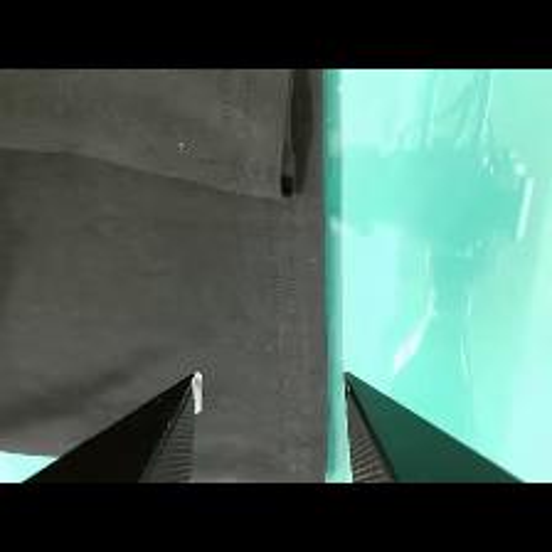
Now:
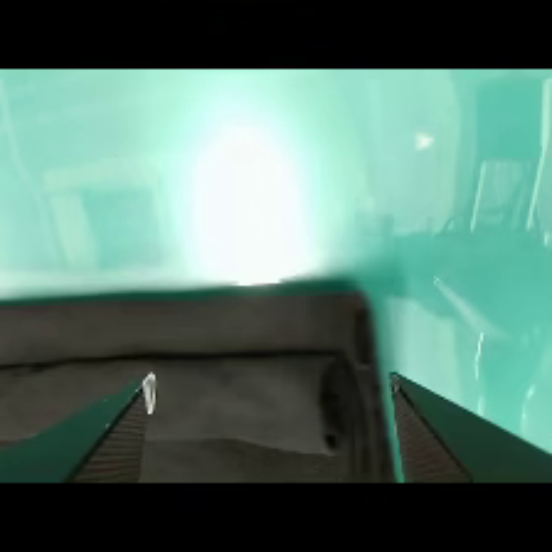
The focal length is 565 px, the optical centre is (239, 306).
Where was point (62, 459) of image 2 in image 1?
on the gripper
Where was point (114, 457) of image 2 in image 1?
on the gripper
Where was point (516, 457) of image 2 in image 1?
on the gripper
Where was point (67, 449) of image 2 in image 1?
on the gripper
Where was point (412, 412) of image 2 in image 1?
on the gripper
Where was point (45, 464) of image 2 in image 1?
on the gripper
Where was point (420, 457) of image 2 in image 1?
on the gripper
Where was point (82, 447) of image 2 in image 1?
on the gripper
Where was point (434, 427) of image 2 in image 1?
on the gripper
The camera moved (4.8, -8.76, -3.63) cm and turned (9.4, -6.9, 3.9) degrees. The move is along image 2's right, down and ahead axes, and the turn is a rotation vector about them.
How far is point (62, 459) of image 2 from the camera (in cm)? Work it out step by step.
In image 1: it moves with the camera, so can't triangulate
Depth ~ 11.0 cm
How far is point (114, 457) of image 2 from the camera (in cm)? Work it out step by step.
In image 1: it moves with the camera, so can't triangulate
Depth ~ 13.2 cm
